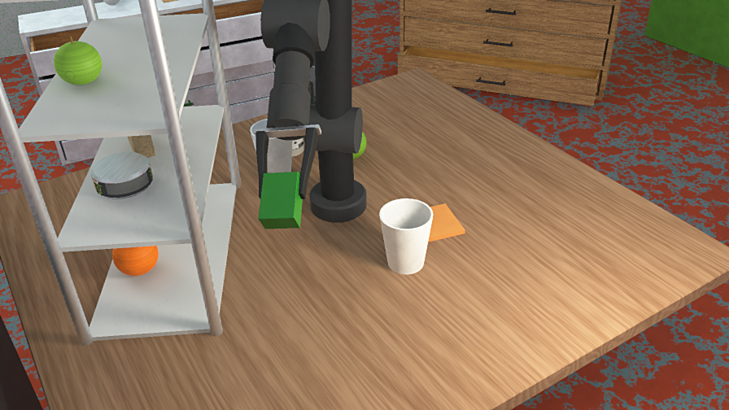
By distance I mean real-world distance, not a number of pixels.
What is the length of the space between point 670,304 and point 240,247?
0.706 m

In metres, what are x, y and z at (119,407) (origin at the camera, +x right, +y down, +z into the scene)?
(-0.331, 0.274, 0.950)

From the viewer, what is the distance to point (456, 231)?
4.049 ft

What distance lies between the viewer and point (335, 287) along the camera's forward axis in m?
1.135

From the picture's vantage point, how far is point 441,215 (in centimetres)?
127.4

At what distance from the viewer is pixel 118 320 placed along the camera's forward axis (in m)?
1.076

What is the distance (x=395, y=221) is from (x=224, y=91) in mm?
390

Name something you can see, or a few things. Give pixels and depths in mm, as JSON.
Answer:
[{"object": "can", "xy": [122, 175], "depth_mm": 1029}, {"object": "cup", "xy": [406, 241], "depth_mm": 1104}, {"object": "box", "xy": [280, 201], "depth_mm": 919}]

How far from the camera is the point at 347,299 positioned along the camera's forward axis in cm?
111.1

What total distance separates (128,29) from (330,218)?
463mm

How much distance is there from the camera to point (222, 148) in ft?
4.941

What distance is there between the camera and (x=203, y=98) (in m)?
2.743

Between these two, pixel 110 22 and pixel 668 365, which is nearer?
pixel 110 22

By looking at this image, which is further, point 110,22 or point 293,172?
point 110,22

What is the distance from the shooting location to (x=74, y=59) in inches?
36.54

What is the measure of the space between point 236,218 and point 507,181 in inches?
20.63

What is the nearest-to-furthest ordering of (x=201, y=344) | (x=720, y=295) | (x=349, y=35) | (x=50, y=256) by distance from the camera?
(x=50, y=256) → (x=201, y=344) → (x=349, y=35) → (x=720, y=295)

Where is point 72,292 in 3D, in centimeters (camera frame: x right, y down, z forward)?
(-41.0, 12.3, 99.0)
